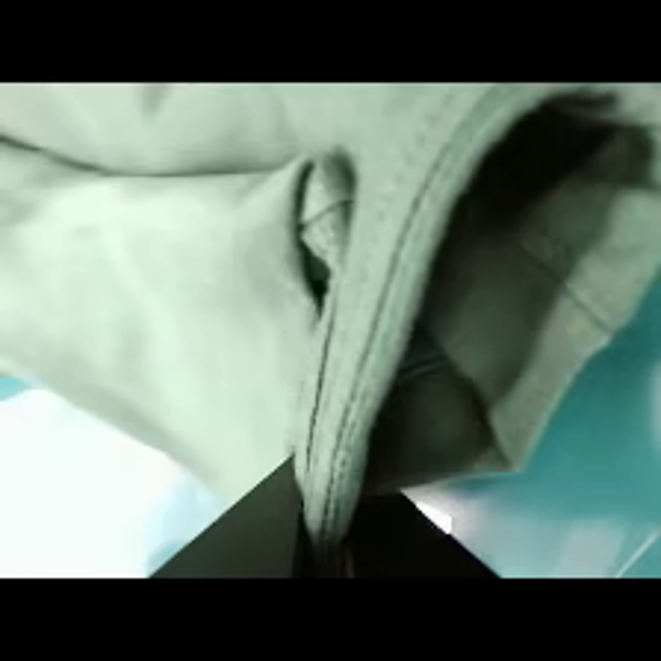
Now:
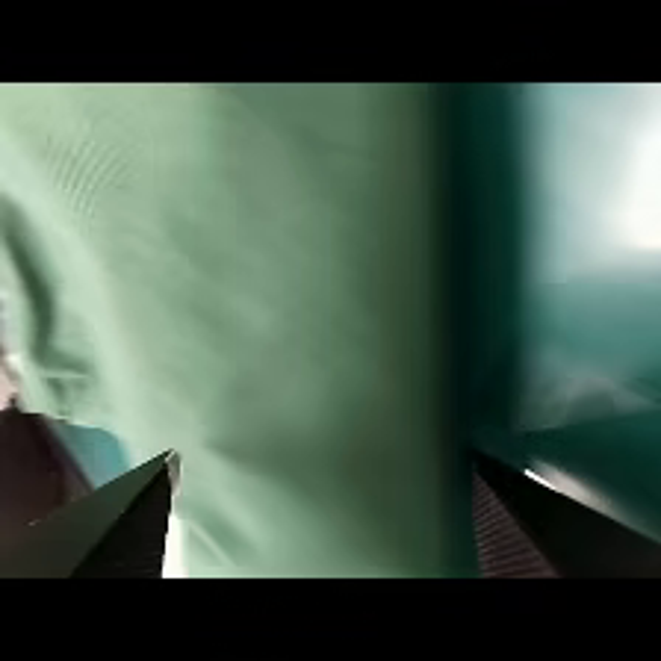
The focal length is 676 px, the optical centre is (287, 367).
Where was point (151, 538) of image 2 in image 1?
on the gripper
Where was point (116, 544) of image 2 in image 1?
on the gripper
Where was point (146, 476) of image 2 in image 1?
on the gripper
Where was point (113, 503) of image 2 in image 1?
on the gripper
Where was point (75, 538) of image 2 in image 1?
on the gripper
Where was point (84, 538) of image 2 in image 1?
on the gripper
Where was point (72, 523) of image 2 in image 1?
on the gripper
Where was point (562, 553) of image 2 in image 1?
on the gripper
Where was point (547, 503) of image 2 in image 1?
on the gripper
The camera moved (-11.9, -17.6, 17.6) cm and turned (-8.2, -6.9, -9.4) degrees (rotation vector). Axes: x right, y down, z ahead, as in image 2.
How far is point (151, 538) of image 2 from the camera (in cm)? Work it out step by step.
In image 1: it moves with the camera, so can't triangulate
Depth ≈ 15.2 cm
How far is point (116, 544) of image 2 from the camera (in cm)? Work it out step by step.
In image 1: it moves with the camera, so can't triangulate
Depth ≈ 13.1 cm
